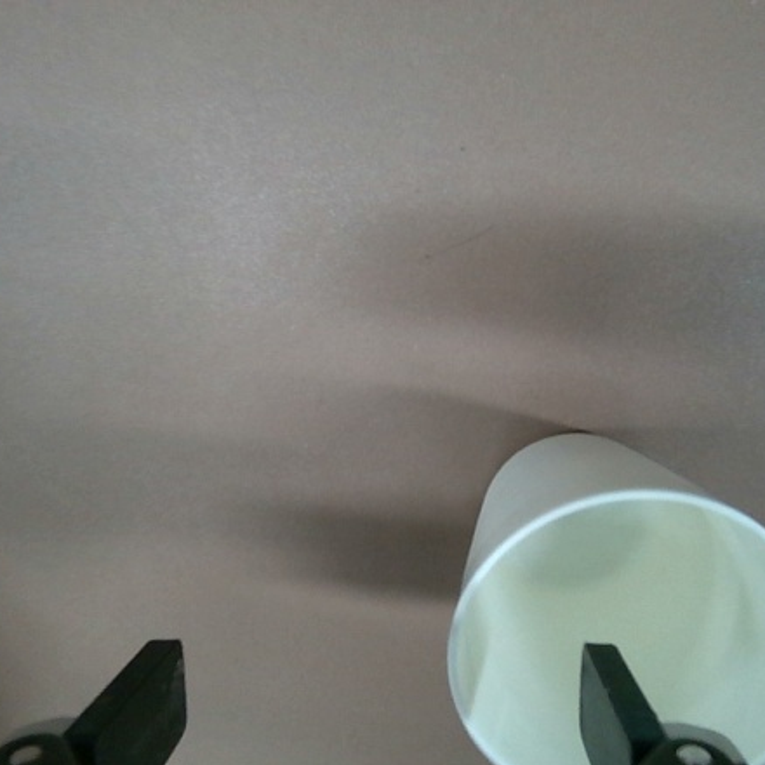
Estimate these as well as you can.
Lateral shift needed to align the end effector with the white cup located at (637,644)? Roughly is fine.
right 7 cm
